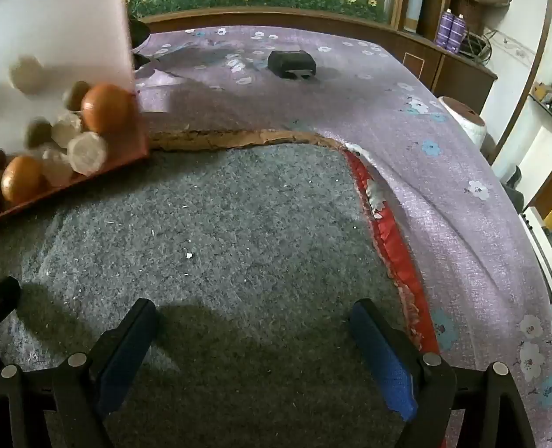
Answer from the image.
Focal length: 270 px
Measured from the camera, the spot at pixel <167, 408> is 3.3 in away.
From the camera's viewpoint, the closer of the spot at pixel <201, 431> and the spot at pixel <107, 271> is the spot at pixel <201, 431>.
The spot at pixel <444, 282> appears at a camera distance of 5.2 in.
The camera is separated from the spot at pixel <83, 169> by 5.1 in.
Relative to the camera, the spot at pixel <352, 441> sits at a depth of 3.2 in.
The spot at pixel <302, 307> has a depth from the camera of 4.6 in.
